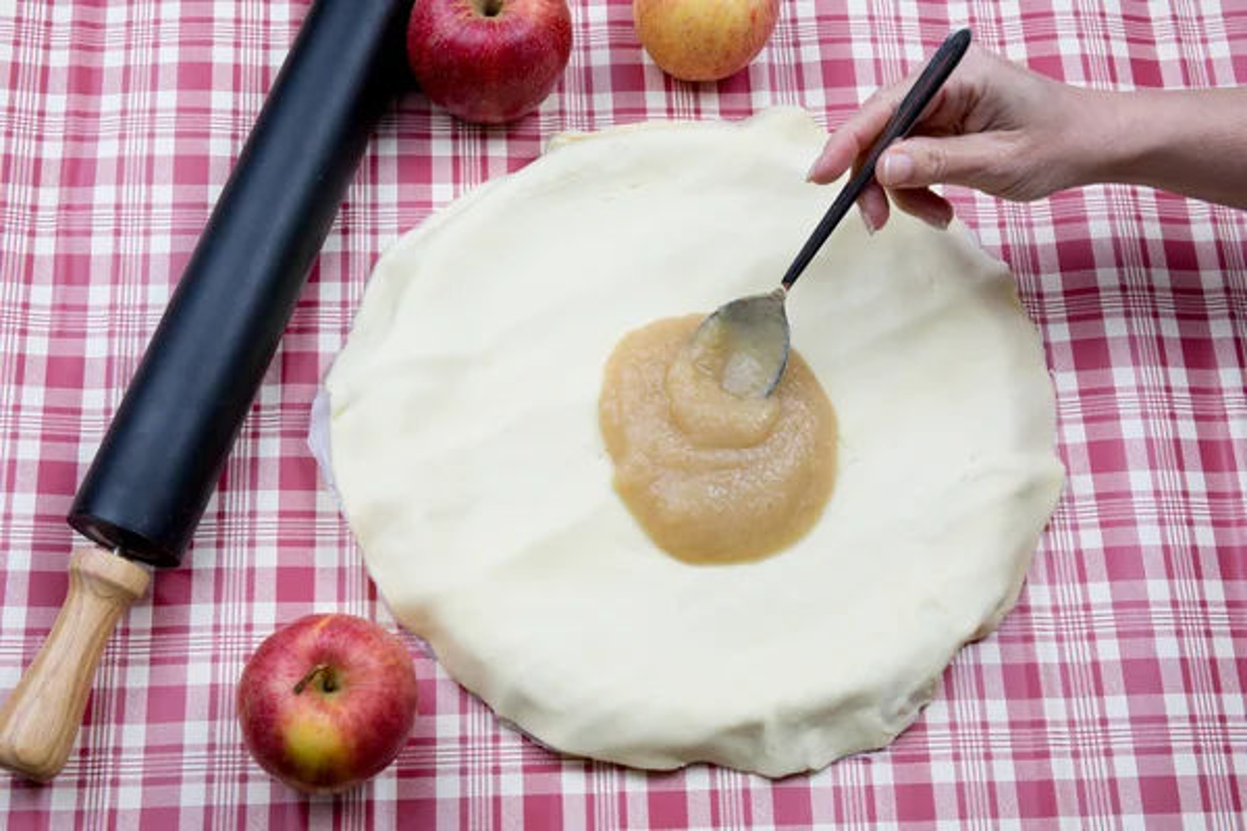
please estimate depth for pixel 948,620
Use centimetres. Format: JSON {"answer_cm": 79.9}
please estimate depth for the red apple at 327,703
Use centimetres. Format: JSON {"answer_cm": 74.5}
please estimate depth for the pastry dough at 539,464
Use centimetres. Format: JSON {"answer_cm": 80.8}
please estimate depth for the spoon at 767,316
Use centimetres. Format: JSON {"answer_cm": 80.8}
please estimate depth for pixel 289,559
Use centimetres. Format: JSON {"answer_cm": 81.3}
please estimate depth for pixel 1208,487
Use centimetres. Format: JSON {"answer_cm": 84.7}
